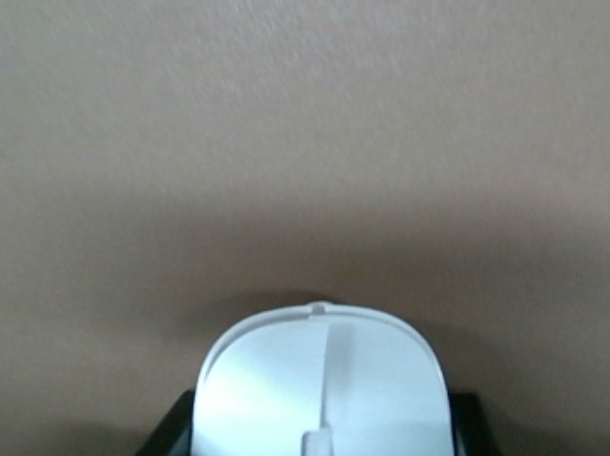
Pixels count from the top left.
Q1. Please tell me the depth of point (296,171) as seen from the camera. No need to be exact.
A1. 15 centimeters

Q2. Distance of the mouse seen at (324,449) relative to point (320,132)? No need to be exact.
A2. 7 centimeters

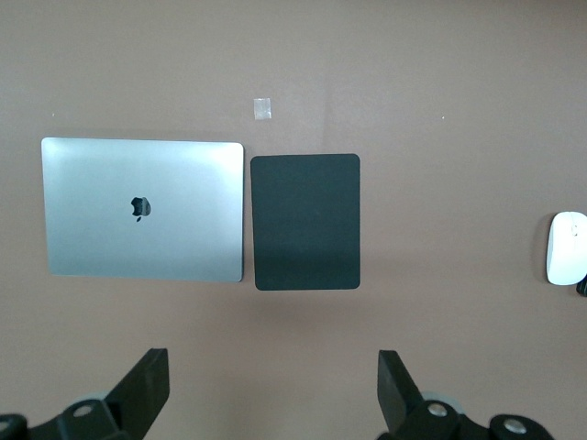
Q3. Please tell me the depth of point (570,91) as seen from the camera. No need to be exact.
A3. 51 centimeters

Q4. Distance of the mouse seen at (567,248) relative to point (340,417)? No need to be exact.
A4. 44 centimeters

